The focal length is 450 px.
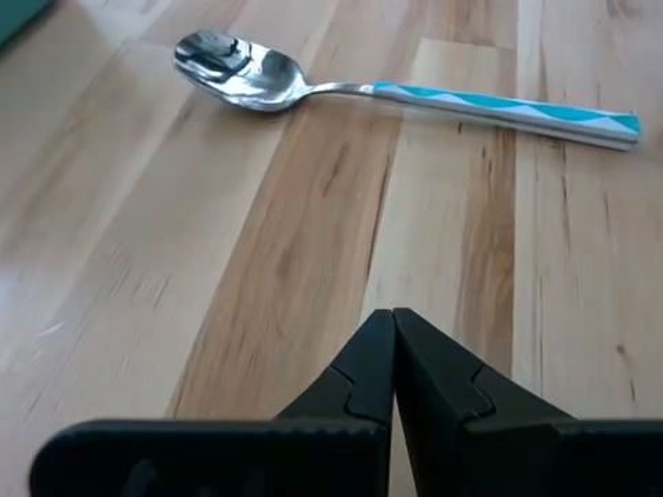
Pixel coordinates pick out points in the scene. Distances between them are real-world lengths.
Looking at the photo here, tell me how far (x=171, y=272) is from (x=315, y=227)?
0.05m

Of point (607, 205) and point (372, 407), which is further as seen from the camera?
point (607, 205)

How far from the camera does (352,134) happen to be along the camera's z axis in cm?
17.1

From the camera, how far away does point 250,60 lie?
178 mm

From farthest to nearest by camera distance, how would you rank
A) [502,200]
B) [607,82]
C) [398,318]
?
[607,82] → [502,200] → [398,318]

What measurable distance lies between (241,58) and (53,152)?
0.258ft

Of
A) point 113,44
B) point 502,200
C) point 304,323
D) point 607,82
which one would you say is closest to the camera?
point 304,323

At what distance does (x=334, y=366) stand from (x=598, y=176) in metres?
0.14

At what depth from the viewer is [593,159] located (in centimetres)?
16.1

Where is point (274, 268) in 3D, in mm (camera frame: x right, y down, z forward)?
(-18, 6, 140)

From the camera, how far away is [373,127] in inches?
6.83

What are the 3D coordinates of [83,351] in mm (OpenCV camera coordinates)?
(-69, 29, 127)

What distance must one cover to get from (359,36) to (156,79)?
0.302 ft

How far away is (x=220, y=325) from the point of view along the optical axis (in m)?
0.13

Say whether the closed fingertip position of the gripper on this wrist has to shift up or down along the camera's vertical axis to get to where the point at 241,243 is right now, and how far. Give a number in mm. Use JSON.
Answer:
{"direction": "up", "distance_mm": 22}

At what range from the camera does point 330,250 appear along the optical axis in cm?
14.3

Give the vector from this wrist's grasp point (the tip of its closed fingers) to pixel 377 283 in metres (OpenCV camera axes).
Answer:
(-0.002, -0.010, 0.027)

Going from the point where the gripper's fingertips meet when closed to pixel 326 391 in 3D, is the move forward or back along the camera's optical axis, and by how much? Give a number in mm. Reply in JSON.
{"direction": "back", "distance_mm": 44}

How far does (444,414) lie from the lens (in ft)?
0.22

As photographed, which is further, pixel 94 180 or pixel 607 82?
pixel 607 82

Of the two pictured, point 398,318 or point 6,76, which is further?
point 6,76

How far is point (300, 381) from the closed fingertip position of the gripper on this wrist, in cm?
3.1

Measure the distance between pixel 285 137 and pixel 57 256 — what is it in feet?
0.28

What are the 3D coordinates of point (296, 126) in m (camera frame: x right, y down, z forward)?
(-0.013, -0.047, 0.175)

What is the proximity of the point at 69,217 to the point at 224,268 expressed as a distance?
0.06 meters

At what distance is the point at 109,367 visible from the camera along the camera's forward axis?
125 mm

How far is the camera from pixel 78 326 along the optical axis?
0.432 feet
